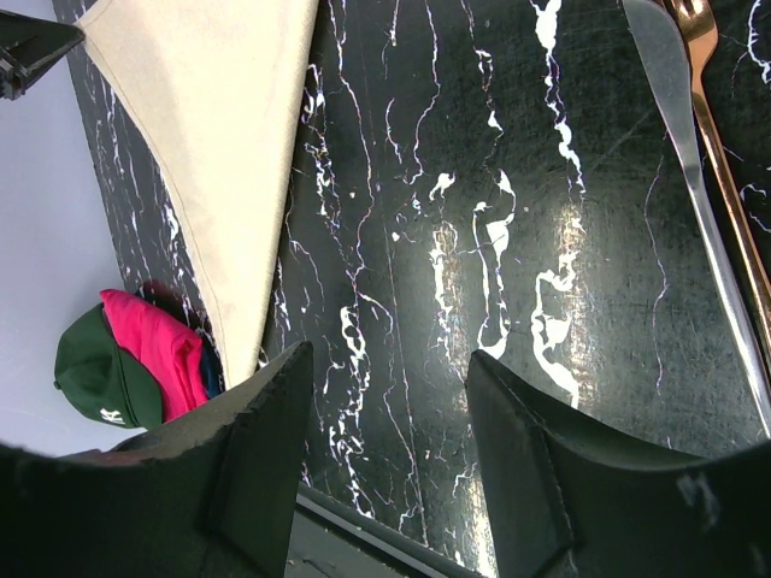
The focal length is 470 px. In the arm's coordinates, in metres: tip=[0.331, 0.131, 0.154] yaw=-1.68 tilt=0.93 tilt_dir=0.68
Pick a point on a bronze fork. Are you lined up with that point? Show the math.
Bronze fork: at (694, 18)
Where the gripper would land, going straight down: (570, 278)
Gap right in the image ≈ 0.042 m
Gap up in the image ≈ 0.114 m
Image right, in the arm's axes = (cos(yaw), sin(yaw)) = (cos(-1.68), sin(-1.68)) = (-0.109, -0.994)
Image up, in the arm's axes = (-sin(yaw), cos(yaw)) = (0.994, -0.109)
Move = gap right × image right + gap up × image up = 0.042 × (-0.109, -0.994) + 0.114 × (0.994, -0.109) = (0.109, -0.054) m
Goal = tip + move = (0.331, 0.131) + (0.109, -0.054) = (0.440, 0.077) m
Length of the move = √(0.109² + (-0.054)²) = 0.122 m
Lined up (within 0.02 m)? 0.122 ≥ 0.02, so no
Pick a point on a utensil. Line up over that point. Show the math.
Utensil: at (654, 29)
Where the gripper would land, going straight down: (570, 278)
Gap right in the image ≈ 0.028 m
Gap up in the image ≈ 0.113 m
Image right, in the arm's axes = (cos(yaw), sin(yaw)) = (cos(-1.68), sin(-1.68)) = (-0.109, -0.994)
Image up, in the arm's axes = (-sin(yaw), cos(yaw)) = (0.994, -0.109)
Move = gap right × image right + gap up × image up = 0.028 × (-0.109, -0.994) + 0.113 × (0.994, -0.109) = (0.109, -0.040) m
Goal = tip + move = (0.331, 0.131) + (0.109, -0.040) = (0.440, 0.091) m
Length of the move = √(0.109² + (-0.040)²) = 0.116 m
Lined up before moving (within 0.02 m)? 0.116 ≥ 0.02, so no
